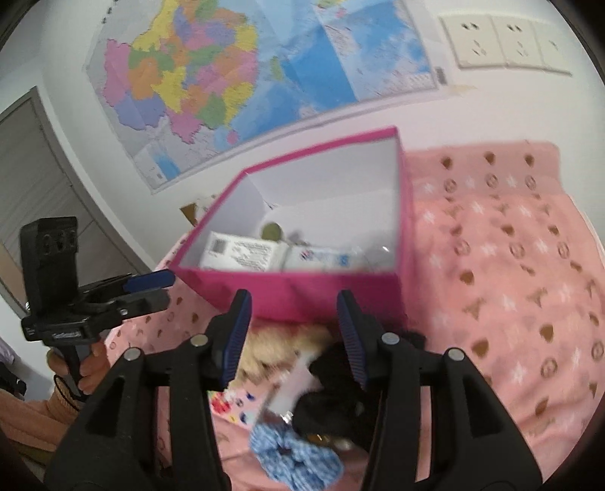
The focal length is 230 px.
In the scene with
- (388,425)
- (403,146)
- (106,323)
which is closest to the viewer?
(388,425)

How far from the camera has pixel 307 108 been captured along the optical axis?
0.356m

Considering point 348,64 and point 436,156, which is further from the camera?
point 436,156

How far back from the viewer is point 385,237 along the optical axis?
29.0 cm

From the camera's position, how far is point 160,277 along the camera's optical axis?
0.681ft

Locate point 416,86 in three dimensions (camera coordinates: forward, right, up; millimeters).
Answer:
(256, 184, 224)

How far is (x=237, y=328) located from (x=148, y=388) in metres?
0.044

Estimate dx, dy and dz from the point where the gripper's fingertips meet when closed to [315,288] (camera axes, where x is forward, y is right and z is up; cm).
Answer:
(4.3, 1.6, -0.2)

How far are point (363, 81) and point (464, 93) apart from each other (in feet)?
0.531

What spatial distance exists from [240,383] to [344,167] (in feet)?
1.083

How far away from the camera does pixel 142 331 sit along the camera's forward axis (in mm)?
374

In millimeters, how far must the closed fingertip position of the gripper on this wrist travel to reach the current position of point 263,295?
97

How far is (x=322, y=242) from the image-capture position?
34.1cm

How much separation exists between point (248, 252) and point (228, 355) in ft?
0.722

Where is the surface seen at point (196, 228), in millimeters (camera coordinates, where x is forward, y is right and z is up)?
(339, -149, 14)

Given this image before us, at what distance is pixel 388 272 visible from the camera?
131 millimetres

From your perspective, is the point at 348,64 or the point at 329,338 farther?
the point at 348,64

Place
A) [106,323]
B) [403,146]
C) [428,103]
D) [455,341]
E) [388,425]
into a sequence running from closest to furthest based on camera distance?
[388,425] → [106,323] → [455,341] → [428,103] → [403,146]

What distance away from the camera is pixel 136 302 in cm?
13.9

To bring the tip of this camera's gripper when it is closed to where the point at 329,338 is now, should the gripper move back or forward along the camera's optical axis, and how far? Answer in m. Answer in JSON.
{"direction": "forward", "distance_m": 0.064}

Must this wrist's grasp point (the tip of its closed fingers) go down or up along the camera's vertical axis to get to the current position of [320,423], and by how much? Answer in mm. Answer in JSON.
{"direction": "down", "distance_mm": 96}

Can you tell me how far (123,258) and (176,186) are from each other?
99.8cm

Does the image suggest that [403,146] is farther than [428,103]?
Yes

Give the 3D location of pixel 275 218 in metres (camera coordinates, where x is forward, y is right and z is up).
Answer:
(0.451, -0.035, 0.037)

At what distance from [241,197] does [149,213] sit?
0.749 metres

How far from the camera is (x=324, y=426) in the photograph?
4.82 inches

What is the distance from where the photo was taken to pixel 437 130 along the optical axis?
0.947ft
